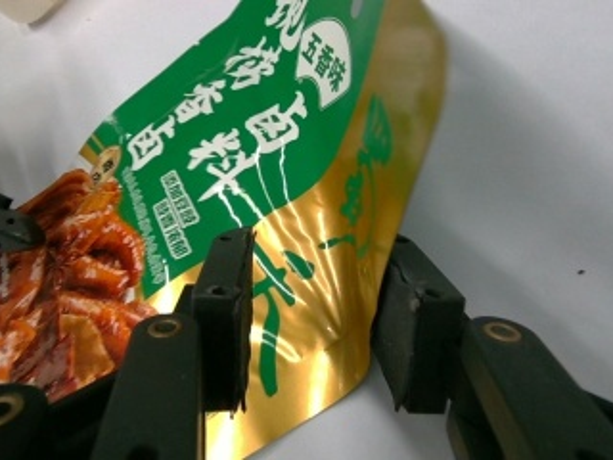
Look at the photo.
1. Check whether the distance from the camera to the spot at pixel (22, 194) is below 44 centimeters.
Yes.
2. Which is closer: the spot at pixel (169, 156), the spot at pixel (177, 342)?
The spot at pixel (177, 342).
3. Checking: how far is the spot at pixel (177, 342) from the spot at pixel (22, 194)?
20.7 centimeters.
4. Can you measure the spot at pixel (431, 271) to the spot at pixel (169, 156)?
11.8 centimeters.
5. Checking: how far is the spot at pixel (445, 284) from my camera right now?
7.8 centimeters.
6. Determine whether the spot at pixel (506, 39) is located at a distance greater than 6 centimeters from the camera.
Yes.
